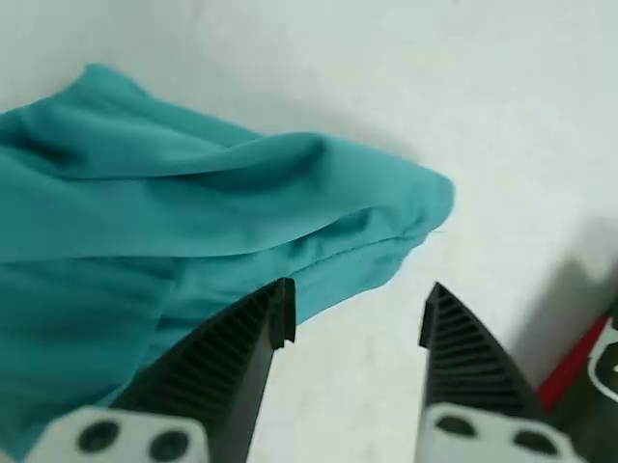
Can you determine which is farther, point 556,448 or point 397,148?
point 397,148

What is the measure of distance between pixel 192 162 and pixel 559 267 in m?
0.170

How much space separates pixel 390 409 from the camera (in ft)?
0.651

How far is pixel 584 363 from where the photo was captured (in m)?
0.175

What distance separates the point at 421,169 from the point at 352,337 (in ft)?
0.264

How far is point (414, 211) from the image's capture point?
0.187m

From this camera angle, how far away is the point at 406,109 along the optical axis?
0.639 ft

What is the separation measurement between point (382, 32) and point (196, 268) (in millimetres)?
131

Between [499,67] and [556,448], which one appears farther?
[499,67]

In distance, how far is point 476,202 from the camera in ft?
0.651

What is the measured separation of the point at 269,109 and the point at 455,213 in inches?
3.74

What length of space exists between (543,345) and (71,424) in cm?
19.6

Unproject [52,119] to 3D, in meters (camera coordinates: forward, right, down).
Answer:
(0.175, -0.107, -0.045)

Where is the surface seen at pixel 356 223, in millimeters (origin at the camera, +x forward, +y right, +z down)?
(182, 16, -4)

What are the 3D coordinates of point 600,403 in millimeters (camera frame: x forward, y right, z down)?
(167, 108, 66)

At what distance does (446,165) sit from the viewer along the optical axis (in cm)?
19.7

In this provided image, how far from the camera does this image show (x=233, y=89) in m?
0.189

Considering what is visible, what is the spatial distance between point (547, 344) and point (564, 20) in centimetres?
15.0

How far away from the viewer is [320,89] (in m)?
0.192

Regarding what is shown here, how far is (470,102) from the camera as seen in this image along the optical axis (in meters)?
0.197

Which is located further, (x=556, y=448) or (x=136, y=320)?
(x=136, y=320)
